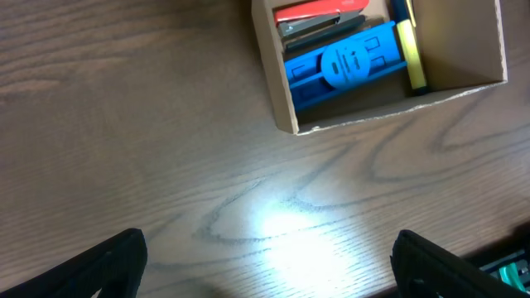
Prompt: How do I reposition the tool tip sideways and up or down so it's aimed at the blue magnetic whiteboard duster? [millimetres]
Response: right 88 / up 30

Prompt: Distance from the jaw tips to the yellow highlighter along the approach axis? [millimetres]
Response: 256

Prompt: Q: lateral offset of the yellow highlighter from the end effector's fingertips. [millimetres]
Response: right 150

Prompt: How should the TCP move vertically in its camera image, up or down, to point straight at the yellow highlighter?
Response: up

